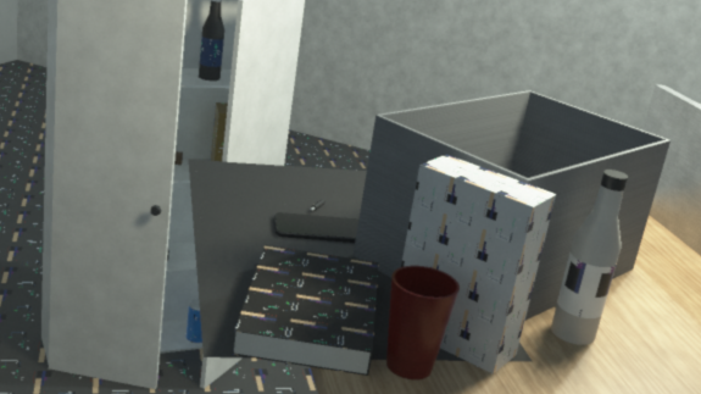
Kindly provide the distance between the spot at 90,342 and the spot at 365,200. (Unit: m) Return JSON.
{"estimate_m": 1.44}
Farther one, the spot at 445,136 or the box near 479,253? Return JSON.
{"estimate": "spot at 445,136"}
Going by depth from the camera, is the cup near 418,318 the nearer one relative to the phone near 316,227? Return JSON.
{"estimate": true}
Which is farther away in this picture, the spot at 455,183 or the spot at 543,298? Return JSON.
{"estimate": "spot at 543,298"}
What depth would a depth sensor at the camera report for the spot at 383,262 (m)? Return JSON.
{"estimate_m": 1.28}
